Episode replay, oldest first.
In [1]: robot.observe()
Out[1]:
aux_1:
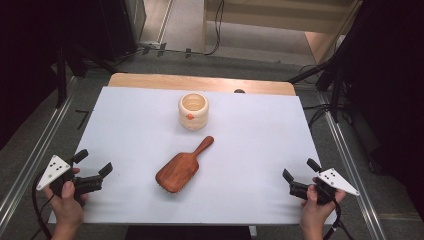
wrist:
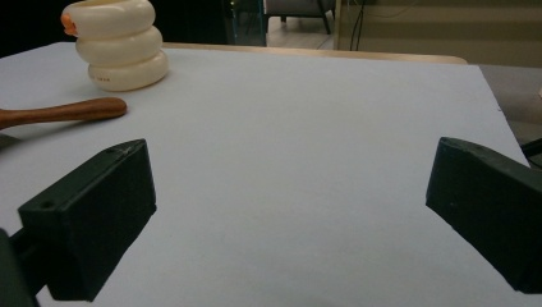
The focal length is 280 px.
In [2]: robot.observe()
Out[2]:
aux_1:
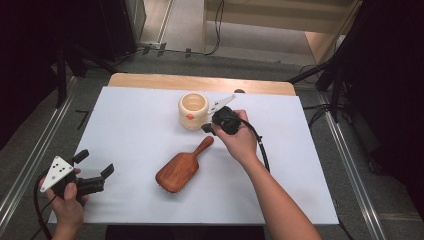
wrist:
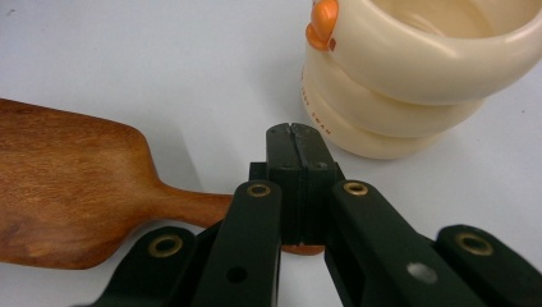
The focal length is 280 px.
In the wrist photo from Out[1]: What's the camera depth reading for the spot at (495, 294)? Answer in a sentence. The spot at (495, 294) sits about 12.8 cm away.
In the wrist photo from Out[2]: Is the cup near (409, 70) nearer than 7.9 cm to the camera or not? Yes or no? no
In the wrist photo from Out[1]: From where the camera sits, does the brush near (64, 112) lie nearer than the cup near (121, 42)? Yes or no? yes
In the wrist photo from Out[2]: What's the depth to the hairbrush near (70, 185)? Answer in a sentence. It's about 14.1 cm away.
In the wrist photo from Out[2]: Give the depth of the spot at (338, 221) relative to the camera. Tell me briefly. Depth: 6.8 cm.
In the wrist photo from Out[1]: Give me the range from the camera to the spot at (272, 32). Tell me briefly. Somewhere near 351.0 cm.
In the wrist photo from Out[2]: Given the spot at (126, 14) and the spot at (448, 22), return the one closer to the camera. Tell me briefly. The spot at (448, 22).
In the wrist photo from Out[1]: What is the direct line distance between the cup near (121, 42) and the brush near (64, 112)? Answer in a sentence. It comes to 10.7 cm.
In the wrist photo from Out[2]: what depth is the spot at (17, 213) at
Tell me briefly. Close to 13.3 cm.
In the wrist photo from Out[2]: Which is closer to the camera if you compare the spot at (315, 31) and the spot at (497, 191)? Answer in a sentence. The closer one is the spot at (315, 31).
